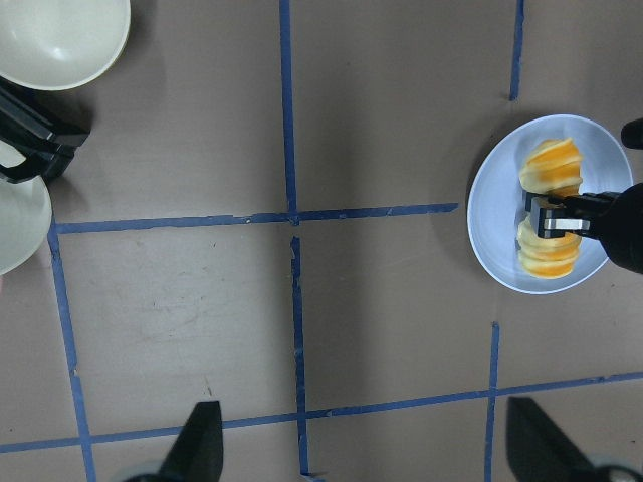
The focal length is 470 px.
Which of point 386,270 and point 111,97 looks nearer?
point 111,97

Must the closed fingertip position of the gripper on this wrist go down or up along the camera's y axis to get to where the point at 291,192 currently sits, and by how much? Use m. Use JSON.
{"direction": "up", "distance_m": 0.111}

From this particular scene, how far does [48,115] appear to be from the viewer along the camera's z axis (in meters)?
0.409

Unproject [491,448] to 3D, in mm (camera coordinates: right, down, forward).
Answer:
(218, 268, 606)

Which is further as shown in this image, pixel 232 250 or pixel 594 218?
pixel 232 250

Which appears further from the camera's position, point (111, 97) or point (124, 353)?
point (124, 353)

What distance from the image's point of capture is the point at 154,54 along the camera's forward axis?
43.8cm

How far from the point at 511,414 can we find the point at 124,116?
430 millimetres

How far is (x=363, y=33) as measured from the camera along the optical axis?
463 millimetres

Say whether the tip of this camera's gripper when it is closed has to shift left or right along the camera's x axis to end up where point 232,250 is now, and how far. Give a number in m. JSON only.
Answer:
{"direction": "left", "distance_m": 0.109}

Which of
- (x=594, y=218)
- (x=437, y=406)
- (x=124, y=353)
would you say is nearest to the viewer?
(x=594, y=218)

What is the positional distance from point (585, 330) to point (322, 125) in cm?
41.9

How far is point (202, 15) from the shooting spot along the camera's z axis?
1.432 ft

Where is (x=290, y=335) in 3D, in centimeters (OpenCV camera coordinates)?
(-3.8, 10.5, 52.6)

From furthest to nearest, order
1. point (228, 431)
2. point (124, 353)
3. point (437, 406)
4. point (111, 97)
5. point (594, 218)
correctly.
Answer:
1. point (437, 406)
2. point (228, 431)
3. point (124, 353)
4. point (111, 97)
5. point (594, 218)

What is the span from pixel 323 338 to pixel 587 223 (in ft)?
0.959

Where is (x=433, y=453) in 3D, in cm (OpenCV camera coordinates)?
(13.9, 26.8, 59.3)

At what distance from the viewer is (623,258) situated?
1.212ft

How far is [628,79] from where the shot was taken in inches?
20.44

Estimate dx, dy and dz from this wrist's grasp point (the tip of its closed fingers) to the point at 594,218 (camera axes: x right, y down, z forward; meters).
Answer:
(0.219, -0.078, 0.238)

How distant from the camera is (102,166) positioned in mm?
454

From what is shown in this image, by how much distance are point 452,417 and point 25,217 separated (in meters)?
0.519

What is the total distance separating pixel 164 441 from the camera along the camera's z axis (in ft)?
1.743

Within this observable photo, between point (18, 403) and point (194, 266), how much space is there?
23.9 centimetres

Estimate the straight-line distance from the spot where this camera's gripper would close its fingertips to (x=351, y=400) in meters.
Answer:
0.418

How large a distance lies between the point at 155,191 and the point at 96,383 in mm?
220

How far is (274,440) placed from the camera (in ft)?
1.814
